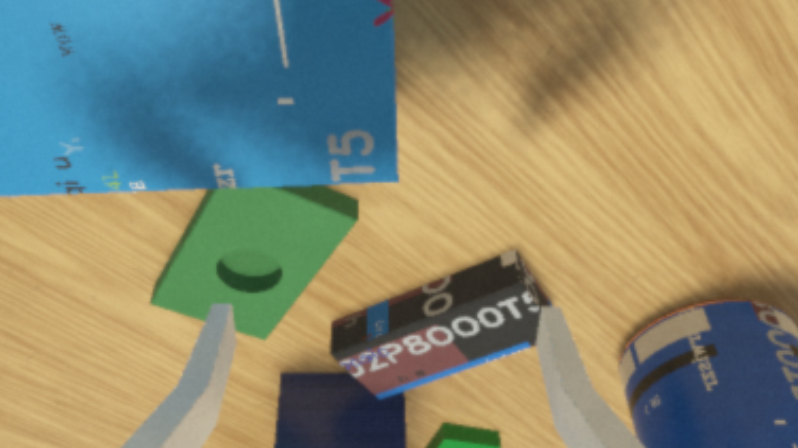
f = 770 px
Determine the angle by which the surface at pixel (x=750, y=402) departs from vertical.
0°
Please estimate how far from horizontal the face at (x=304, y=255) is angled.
0°
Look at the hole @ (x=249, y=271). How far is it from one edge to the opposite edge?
21 mm
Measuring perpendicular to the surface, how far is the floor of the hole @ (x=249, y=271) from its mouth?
7 mm
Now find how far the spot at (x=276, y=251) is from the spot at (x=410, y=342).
57 mm
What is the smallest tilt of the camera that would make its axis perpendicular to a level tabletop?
44°
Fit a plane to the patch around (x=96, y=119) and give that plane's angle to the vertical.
90°
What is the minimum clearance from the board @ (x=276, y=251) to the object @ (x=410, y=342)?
20 mm
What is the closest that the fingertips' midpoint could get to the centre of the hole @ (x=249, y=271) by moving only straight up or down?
61 mm
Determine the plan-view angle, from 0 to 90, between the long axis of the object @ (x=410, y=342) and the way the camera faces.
62°
